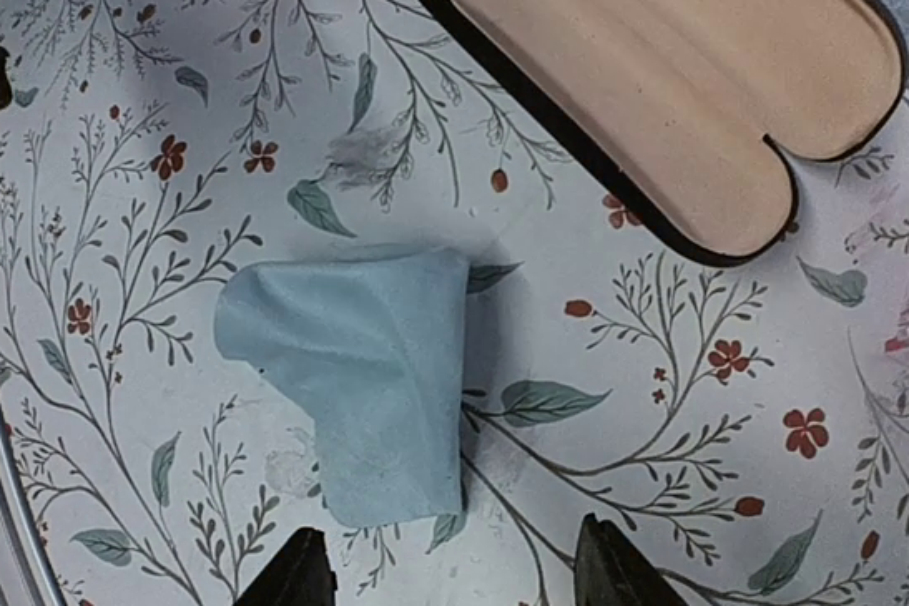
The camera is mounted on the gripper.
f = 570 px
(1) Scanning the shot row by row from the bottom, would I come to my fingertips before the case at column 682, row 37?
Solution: Yes.
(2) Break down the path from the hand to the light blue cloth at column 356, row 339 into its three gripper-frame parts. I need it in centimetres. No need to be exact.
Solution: 3 centimeters to the left, 0 centimeters up and 7 centimeters forward to reach the light blue cloth at column 356, row 339.
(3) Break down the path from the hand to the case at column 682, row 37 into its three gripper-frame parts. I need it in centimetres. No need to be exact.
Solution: 8 centimeters to the right, 8 centimeters up and 13 centimeters forward to reach the case at column 682, row 37.
